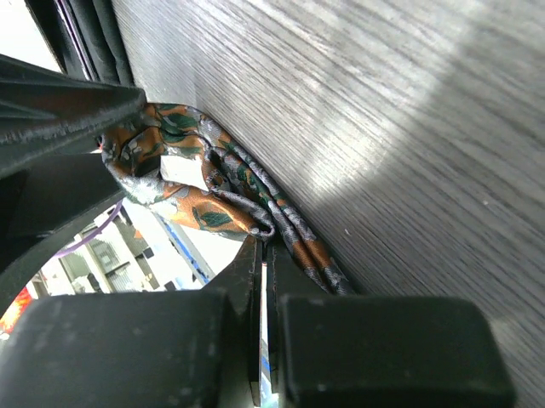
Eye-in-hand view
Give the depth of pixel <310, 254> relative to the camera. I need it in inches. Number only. 4.8
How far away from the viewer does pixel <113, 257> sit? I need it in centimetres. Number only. 388.0
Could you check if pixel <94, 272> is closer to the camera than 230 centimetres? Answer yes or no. no
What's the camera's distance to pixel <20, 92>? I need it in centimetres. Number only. 13.7
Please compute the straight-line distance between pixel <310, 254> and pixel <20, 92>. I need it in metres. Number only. 0.136
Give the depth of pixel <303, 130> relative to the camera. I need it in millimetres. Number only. 100
